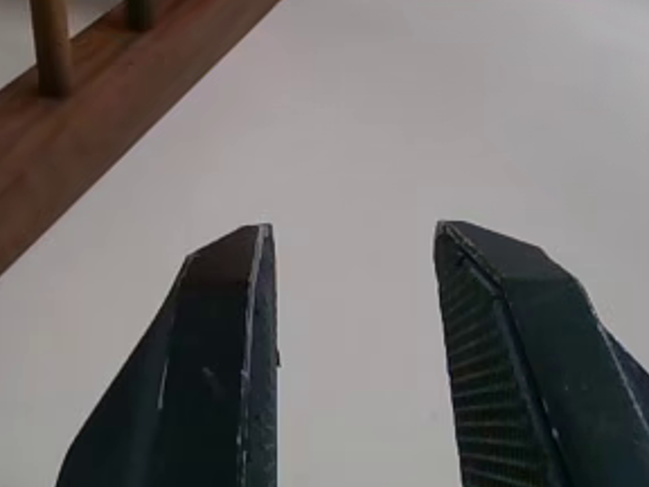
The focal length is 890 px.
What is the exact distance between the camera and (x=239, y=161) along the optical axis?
22.1cm

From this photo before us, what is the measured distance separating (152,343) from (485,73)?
206mm

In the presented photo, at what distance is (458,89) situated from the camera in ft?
0.839

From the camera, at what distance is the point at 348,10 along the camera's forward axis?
0.287 meters

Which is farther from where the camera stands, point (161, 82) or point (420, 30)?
point (420, 30)

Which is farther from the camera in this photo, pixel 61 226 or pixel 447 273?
pixel 61 226

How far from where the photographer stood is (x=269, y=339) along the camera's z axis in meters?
0.082

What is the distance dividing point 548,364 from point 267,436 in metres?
0.023

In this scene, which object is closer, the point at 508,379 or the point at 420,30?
the point at 508,379

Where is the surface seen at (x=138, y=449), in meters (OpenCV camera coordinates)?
(-0.014, 0.015, 0.067)

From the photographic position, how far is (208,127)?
230 mm

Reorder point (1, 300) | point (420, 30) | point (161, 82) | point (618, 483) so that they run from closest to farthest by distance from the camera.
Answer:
point (618, 483)
point (1, 300)
point (161, 82)
point (420, 30)

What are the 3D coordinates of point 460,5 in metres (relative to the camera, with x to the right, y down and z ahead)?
(0.045, -0.080, 0.296)

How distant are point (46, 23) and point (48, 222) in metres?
0.043

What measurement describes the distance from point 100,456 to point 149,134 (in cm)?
16.6

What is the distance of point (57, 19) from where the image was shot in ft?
0.616

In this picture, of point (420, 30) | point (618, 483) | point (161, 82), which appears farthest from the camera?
point (420, 30)

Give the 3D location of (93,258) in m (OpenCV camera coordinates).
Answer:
(-0.050, 0.003, 0.190)

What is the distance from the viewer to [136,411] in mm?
71

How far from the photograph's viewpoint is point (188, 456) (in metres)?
0.064

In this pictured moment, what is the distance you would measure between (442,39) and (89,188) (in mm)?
127

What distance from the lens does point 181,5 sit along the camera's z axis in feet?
0.784
